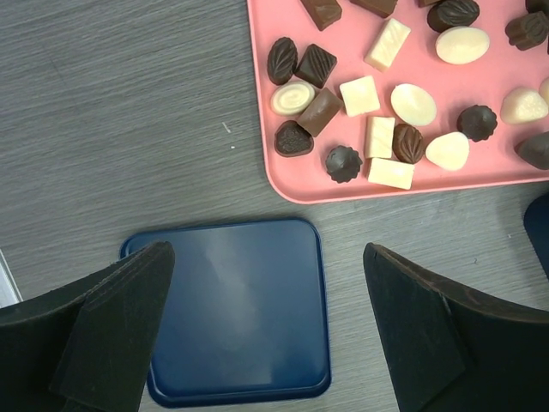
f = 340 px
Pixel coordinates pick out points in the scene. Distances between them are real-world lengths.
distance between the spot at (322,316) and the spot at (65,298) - 27.3 cm
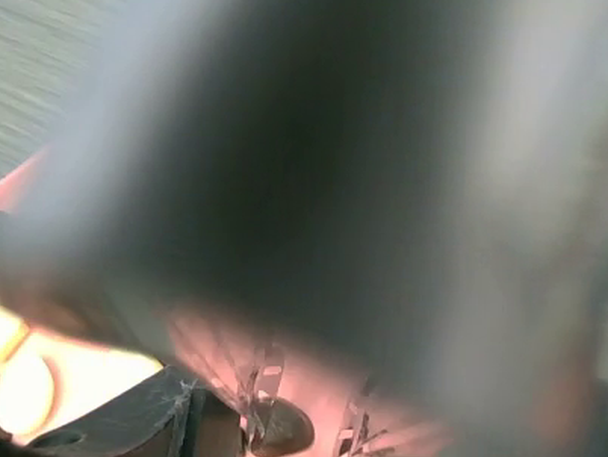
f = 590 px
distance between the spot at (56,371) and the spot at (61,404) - 2.0 cm
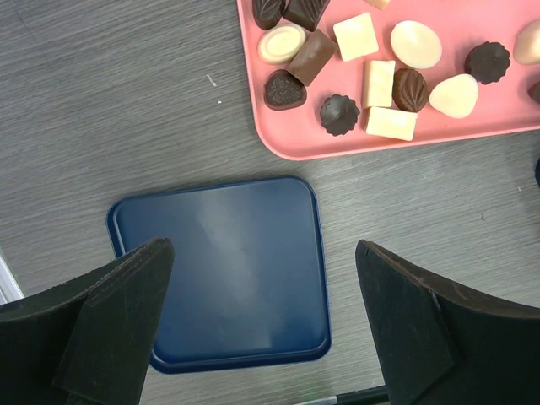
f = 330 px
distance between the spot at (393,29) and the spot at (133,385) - 26.2 cm
